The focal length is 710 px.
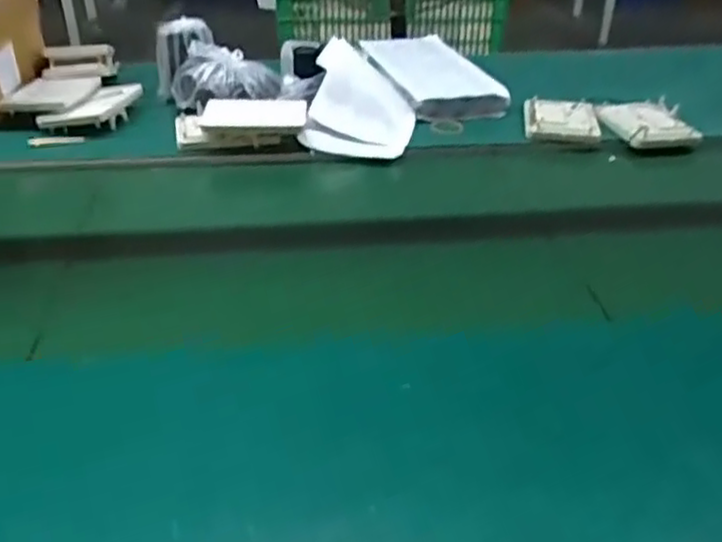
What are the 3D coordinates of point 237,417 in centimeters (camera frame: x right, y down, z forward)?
(-12.2, 14.5, 70.0)

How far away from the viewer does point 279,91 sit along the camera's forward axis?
41.37 inches

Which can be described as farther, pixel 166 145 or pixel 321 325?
pixel 166 145

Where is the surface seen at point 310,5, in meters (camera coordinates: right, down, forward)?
(-0.137, -0.721, 1.923)

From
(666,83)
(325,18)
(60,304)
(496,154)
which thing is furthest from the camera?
(325,18)

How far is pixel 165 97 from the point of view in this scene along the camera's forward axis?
1.067 m

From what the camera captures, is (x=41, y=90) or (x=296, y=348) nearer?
(x=296, y=348)

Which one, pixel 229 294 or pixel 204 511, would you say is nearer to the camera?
pixel 204 511

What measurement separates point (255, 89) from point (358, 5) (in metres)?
0.997

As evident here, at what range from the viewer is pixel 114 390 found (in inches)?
27.13

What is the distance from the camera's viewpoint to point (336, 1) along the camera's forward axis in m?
1.910

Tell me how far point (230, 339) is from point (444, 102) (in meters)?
0.505

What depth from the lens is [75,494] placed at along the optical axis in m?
0.644

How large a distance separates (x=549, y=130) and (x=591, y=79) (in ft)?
1.661

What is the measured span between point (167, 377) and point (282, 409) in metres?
0.119

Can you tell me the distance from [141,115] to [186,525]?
0.621 metres

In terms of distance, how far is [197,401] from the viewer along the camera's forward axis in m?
0.701

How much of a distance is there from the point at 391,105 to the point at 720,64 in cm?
65.1

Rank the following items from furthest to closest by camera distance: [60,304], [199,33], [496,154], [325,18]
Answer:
1. [325,18]
2. [199,33]
3. [496,154]
4. [60,304]

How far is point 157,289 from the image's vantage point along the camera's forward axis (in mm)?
749

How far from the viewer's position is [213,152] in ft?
3.056

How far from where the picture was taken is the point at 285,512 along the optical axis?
2.182 ft

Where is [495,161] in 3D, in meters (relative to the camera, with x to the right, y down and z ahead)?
(0.182, -0.148, 0.958)
